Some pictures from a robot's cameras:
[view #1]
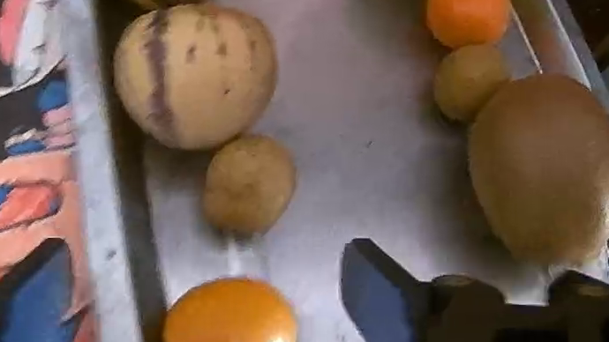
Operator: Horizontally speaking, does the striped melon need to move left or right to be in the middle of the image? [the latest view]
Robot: right
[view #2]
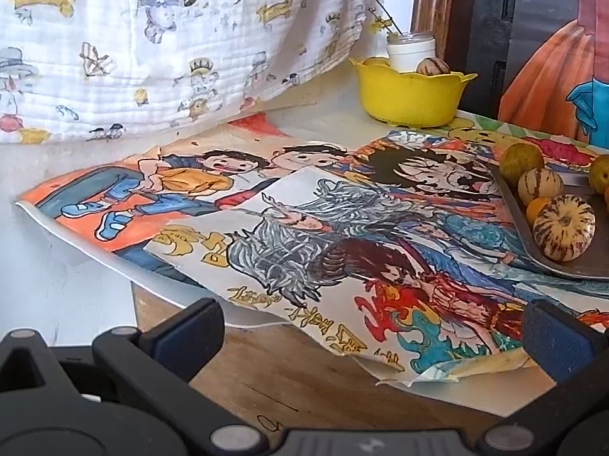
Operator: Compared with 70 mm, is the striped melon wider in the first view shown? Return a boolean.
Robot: false
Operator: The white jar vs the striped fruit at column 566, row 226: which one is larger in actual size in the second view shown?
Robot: the white jar
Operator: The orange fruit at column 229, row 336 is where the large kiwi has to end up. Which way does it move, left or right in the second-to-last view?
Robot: left
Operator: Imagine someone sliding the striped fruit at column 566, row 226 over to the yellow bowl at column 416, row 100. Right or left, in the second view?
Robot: left
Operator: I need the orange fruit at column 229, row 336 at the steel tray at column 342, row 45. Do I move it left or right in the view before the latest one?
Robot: right
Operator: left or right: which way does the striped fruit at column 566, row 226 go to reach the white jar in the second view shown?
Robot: left
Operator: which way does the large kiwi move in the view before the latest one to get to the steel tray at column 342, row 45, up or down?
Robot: up
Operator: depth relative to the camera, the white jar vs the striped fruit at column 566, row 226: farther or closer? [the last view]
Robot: farther
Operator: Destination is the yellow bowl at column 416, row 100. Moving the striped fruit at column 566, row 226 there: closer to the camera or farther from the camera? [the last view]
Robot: farther
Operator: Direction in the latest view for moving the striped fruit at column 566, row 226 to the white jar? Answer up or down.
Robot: up
